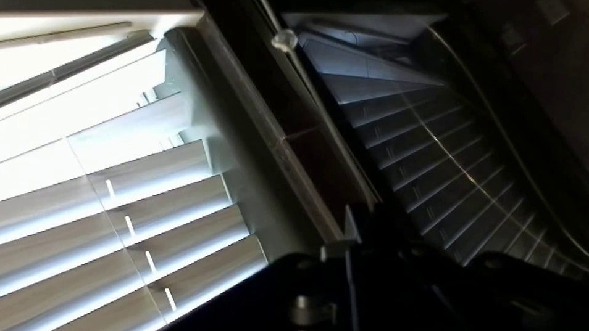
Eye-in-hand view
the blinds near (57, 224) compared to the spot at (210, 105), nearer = blinds near (57, 224)
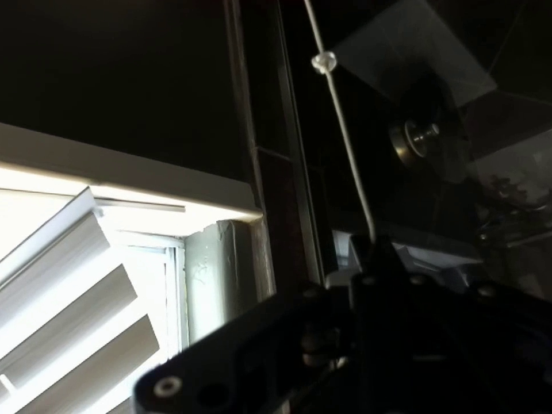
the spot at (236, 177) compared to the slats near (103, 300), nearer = slats near (103, 300)
